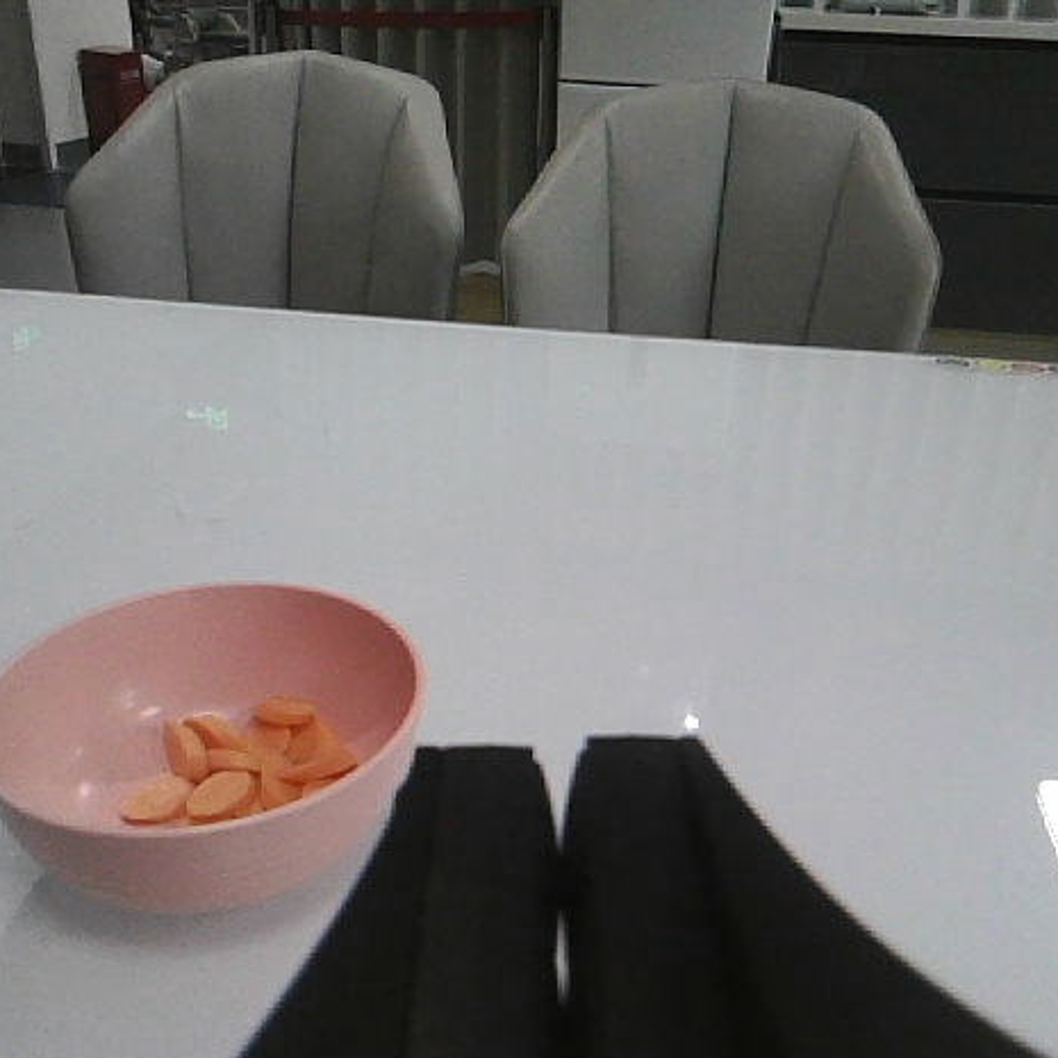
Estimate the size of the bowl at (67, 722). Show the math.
Real size ≈ 12.6 cm
Opposite edges: (0, 814), (421, 673)
Size in pixels = √((421 − 0)² + (814 − 673)²) = 444 px
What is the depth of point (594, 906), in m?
0.091
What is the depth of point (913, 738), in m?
0.434
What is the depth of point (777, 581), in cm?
54.3
